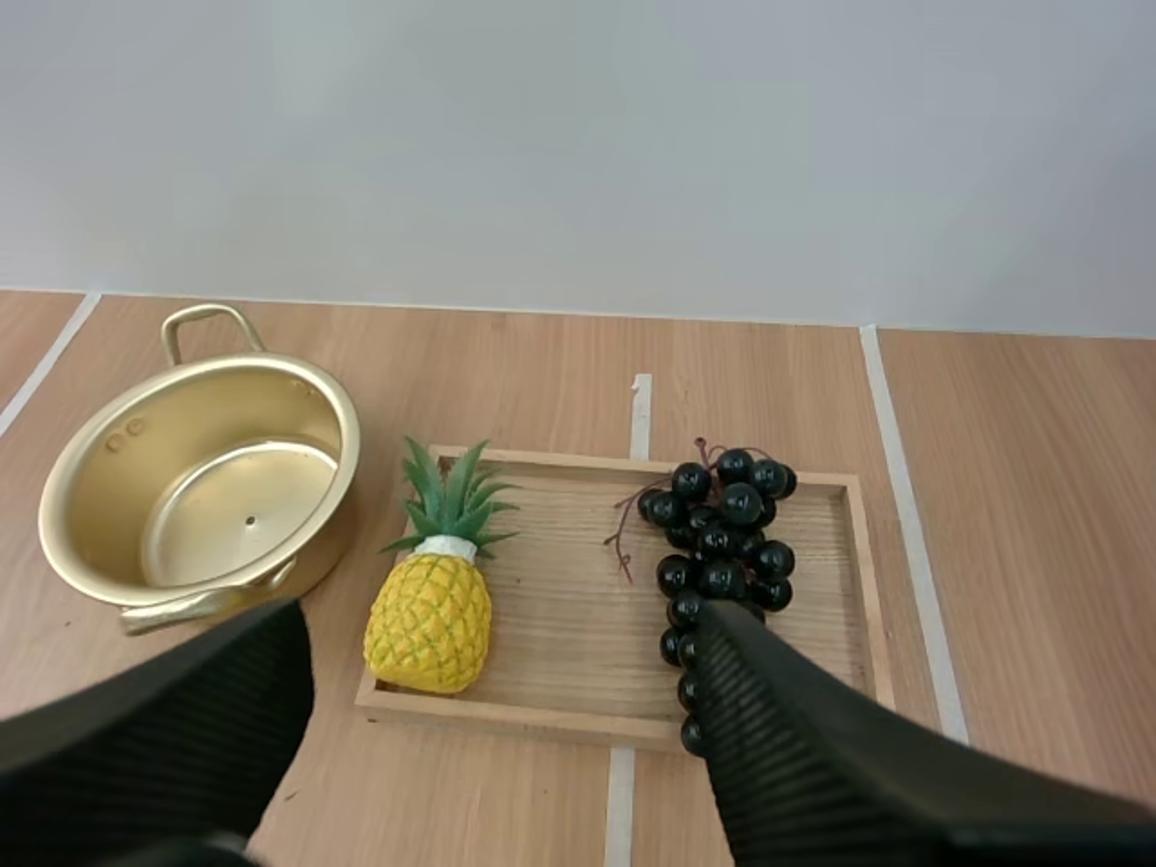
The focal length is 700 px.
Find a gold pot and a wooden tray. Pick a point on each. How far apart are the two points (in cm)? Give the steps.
Gold pot: pixel (194, 504), depth ≈ 43.4 cm
Wooden tray: pixel (575, 669), depth ≈ 36.6 cm
Difference in the image plane ≈ 25.2 cm
Depth difference = 43.4 - 36.6 = 6.8 cm
Total distance = √(difference in the image plane² + depth difference²) = √(25.2² + 6.8²) = 26.1 cm
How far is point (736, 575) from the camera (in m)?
0.342
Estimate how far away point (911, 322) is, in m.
0.514
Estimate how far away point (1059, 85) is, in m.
0.370
